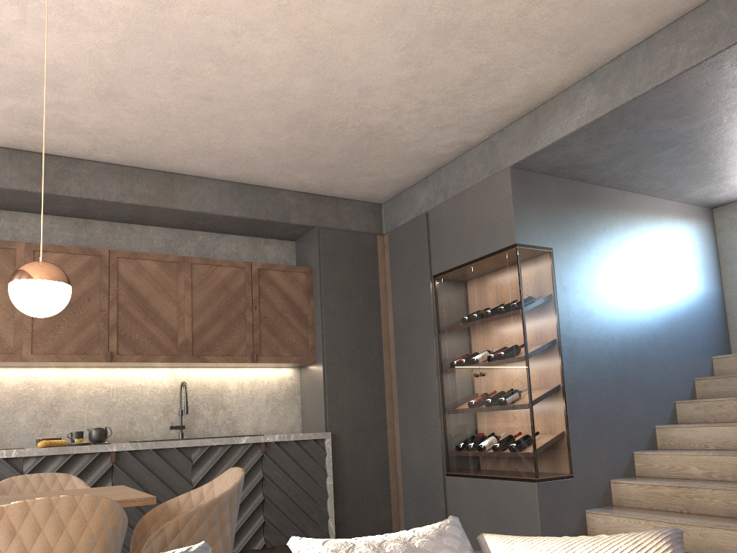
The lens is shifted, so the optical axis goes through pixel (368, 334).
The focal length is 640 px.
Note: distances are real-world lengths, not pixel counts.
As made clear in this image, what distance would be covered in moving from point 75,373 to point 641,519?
13.7 feet

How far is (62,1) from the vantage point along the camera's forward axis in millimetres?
3019

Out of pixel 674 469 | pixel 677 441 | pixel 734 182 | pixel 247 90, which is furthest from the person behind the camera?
pixel 734 182

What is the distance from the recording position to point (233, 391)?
18.1ft

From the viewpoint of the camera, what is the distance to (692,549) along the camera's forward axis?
3698 mm

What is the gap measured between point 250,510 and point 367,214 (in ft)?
9.26

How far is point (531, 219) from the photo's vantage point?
4532mm

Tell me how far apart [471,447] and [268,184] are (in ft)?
8.99

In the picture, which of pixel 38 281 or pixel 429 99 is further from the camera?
pixel 429 99

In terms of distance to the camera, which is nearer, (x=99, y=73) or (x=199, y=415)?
(x=99, y=73)

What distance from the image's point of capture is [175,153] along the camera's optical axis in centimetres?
470

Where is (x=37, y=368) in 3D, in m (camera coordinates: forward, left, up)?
(4.80, 2.50, -0.25)

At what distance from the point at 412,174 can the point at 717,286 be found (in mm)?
2846

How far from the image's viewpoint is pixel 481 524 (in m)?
4.66

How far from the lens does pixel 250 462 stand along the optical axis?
493 cm

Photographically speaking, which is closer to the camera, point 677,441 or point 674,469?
point 674,469

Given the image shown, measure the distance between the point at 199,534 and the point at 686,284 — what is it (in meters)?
4.52

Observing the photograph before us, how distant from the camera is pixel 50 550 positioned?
1.85 m

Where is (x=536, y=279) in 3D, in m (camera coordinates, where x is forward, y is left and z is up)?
(4.47, -1.18, 0.39)

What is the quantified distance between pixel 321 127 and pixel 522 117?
139cm

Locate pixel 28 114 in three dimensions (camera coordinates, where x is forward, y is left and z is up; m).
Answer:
(4.05, 2.16, 1.40)

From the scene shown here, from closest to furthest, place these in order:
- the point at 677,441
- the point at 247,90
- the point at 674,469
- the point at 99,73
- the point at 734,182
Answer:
the point at 99,73
the point at 247,90
the point at 674,469
the point at 677,441
the point at 734,182

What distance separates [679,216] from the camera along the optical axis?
17.8 ft
